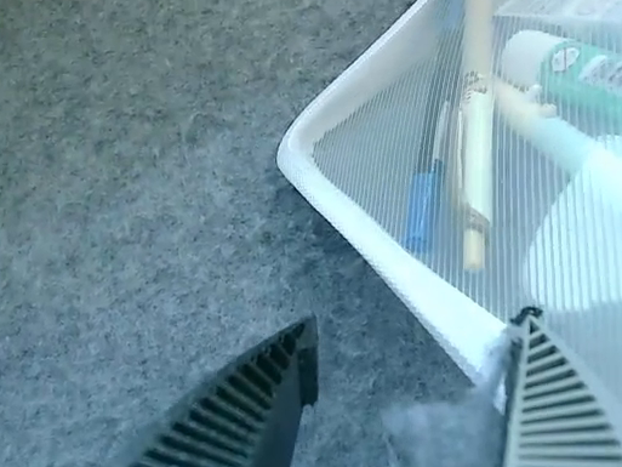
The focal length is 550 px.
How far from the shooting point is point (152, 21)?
0.848 feet

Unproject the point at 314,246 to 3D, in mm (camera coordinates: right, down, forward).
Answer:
(1, 5, 202)

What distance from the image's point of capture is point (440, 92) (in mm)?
198

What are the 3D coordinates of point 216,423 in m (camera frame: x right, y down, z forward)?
(-0.017, 0.033, 0.096)

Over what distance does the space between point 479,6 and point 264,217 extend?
0.12 meters

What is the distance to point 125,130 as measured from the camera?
237 millimetres

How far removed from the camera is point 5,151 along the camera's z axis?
244mm

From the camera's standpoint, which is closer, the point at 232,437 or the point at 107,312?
the point at 232,437

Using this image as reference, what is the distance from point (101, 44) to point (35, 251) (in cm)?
10.1

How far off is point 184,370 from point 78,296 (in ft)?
0.17

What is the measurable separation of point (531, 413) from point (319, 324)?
0.356ft

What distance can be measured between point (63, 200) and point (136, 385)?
85 mm

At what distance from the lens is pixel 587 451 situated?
79 mm

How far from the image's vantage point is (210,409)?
0.10 metres

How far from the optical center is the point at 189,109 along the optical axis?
236 mm

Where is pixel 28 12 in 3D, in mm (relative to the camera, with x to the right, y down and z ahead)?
(-136, -107, 274)

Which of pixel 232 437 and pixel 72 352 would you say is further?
pixel 72 352

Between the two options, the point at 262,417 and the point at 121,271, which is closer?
the point at 262,417

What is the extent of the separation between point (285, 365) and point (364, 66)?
5.13 inches

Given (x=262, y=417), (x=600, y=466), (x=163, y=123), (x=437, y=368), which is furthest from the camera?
(x=163, y=123)

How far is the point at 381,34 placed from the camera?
23.4 centimetres

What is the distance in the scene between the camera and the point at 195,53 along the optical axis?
24.7 centimetres

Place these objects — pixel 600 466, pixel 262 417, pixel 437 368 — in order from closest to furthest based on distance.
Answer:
pixel 600 466
pixel 262 417
pixel 437 368
